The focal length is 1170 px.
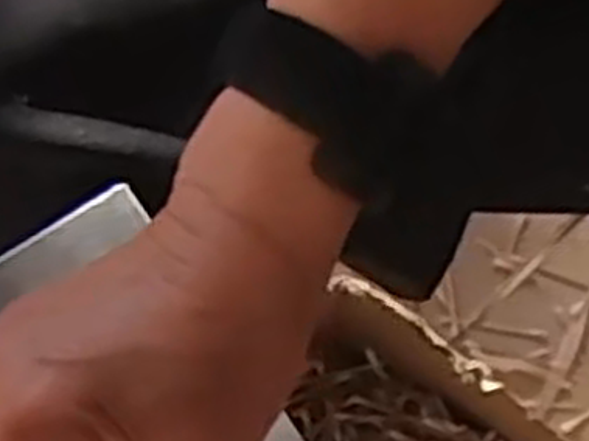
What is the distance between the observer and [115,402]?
272mm

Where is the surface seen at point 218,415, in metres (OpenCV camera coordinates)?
(-0.018, 0.047, 0.282)

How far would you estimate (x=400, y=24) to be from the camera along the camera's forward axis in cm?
28.6

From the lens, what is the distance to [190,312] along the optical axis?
28.0cm

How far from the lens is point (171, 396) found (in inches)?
10.87

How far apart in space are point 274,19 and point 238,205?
0.163 ft

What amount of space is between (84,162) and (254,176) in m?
0.11

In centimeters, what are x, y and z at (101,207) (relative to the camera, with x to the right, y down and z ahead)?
(-6.1, -0.4, 36.7)

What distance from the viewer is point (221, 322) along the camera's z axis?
281mm

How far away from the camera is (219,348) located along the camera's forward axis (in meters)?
0.28

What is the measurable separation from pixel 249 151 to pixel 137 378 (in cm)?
6.2

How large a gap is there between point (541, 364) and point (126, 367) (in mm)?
594

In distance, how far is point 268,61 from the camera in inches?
11.83

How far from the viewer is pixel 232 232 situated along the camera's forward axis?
28.9 cm

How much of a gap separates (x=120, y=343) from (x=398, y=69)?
0.10 m

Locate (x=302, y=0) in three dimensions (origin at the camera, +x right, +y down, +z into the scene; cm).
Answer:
(0.2, -5.4, 28.9)

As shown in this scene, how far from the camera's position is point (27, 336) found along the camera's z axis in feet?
0.94
